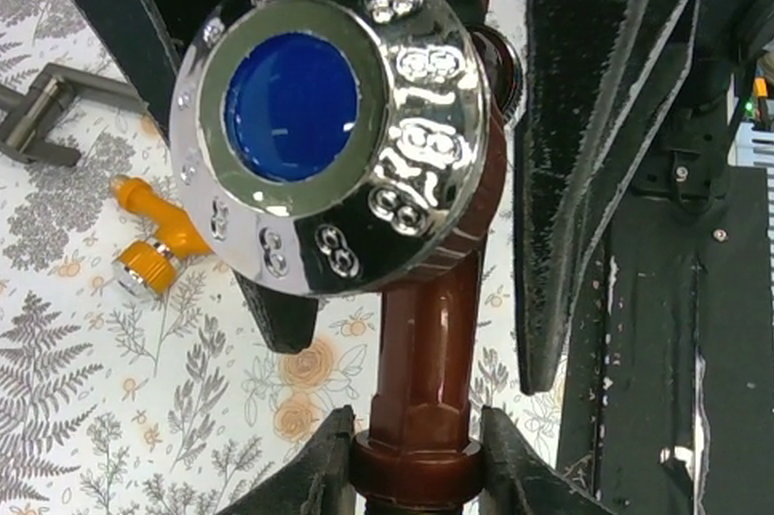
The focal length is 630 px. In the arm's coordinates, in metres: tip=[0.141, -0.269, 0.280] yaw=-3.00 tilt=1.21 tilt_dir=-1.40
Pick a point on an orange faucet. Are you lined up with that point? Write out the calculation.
Orange faucet: pixel (149, 266)
Spot straight below the gripper: (421, 423)
Offset right in the image ~ -0.210 m
Offset up in the image ~ 0.163 m
Image right, in the arm's axes = (cos(yaw), sin(yaw)) = (cos(-3.00), sin(-3.00)) = (-0.990, -0.141)
Image up, in the arm's axes = (-sin(yaw), cos(yaw)) = (0.141, -0.990)
Move = offset right * image right + offset up * image up = -0.210 * (-0.990, -0.141) + 0.163 * (0.141, -0.990) = (0.231, -0.132) m
New position = tip + move = (0.141, -0.269) + (0.231, -0.132) = (0.372, -0.401) m
Length of the move = sqrt(0.231**2 + (-0.132)**2) = 0.266 m
Lined up (within 0.02 m)? 0.266 >= 0.02, so no
